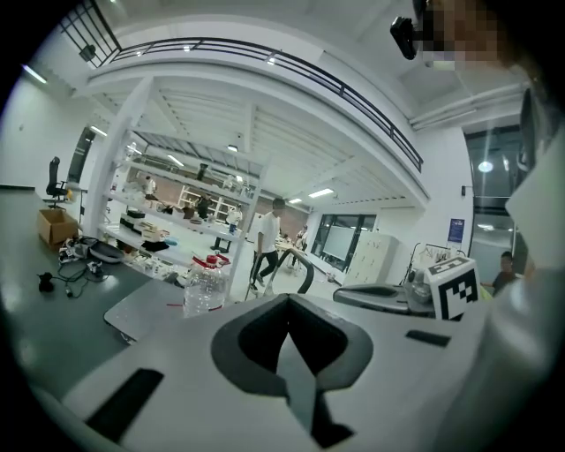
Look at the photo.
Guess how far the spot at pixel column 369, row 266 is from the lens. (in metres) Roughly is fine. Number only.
2.8
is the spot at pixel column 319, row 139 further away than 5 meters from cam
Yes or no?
no
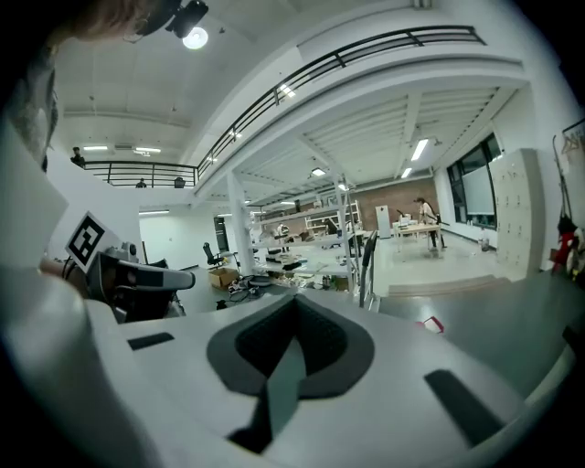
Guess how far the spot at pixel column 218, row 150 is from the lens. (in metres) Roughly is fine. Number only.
3.3
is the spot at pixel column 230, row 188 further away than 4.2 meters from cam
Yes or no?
no
